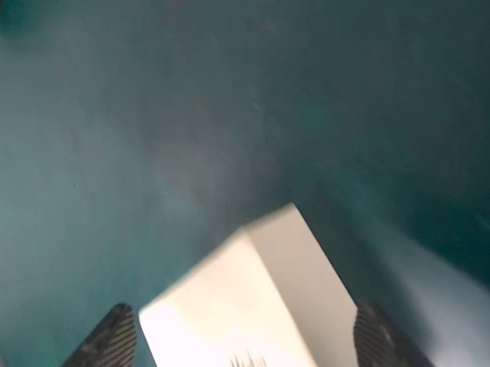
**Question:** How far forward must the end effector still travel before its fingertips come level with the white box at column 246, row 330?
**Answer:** 0.3 inches

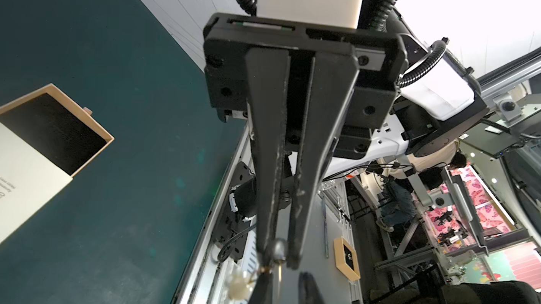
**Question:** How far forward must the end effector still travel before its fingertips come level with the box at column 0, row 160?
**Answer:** 5.2 inches

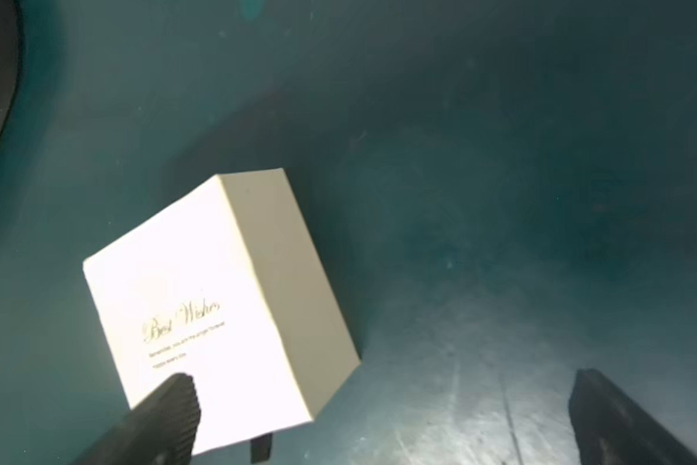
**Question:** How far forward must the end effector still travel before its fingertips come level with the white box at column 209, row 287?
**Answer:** 1.7 inches

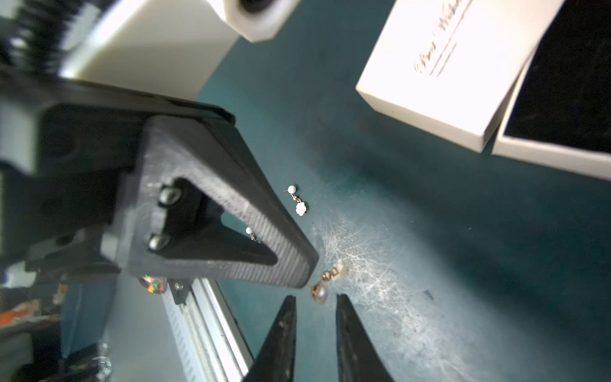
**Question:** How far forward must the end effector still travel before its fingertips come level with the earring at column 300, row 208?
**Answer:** 4.6 inches

